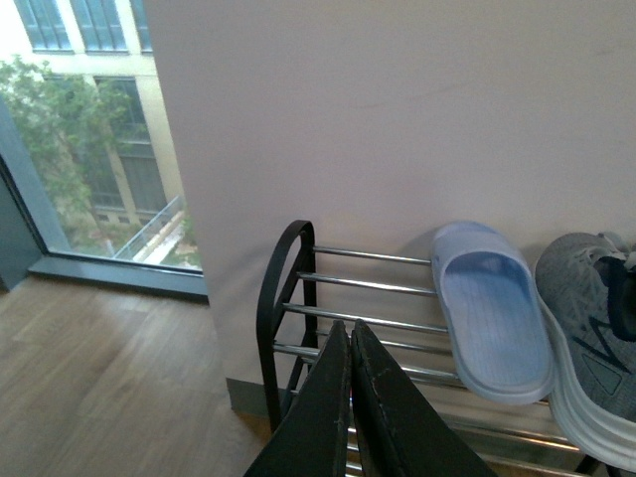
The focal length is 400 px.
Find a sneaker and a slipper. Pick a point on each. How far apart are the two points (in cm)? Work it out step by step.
Sneaker: pixel (583, 273), depth ≈ 35.3 cm
Slipper: pixel (484, 283), depth ≈ 42.8 cm
Gap in the image plane ≈ 6.1 cm
Depth gap = 42.8 - 35.3 = 7.5 cm
Straight-line distance = √(gap in the image plane² + depth gap²) = √(6.1² + 7.5²) = 9.7 cm
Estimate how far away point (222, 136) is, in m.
0.51
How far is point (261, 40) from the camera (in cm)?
43.8
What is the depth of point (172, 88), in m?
0.49
